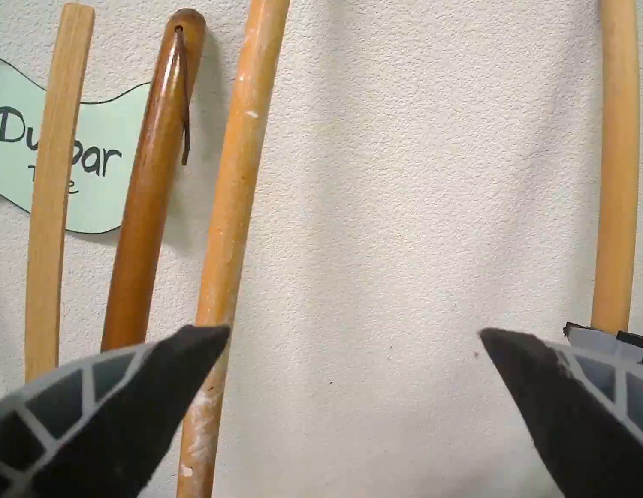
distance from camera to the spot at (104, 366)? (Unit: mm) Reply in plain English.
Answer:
Close to 82 millimeters.
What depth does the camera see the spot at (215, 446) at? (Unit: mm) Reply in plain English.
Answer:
Looks like 276 millimeters.
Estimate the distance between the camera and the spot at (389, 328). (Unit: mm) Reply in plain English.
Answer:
It's about 474 millimeters away.
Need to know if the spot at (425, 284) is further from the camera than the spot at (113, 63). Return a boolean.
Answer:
True
